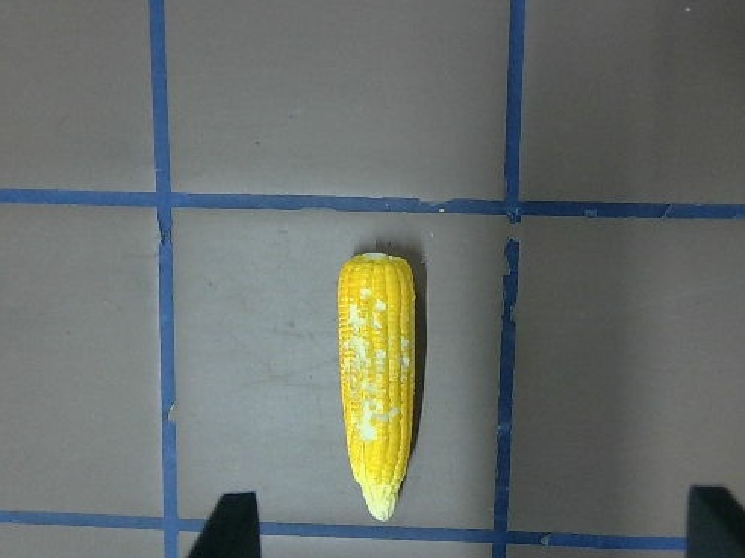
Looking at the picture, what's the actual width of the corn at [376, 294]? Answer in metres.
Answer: 0.053 m.
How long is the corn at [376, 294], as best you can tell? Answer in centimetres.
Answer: 20.3 cm.
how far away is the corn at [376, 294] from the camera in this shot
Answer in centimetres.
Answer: 49.2 cm.
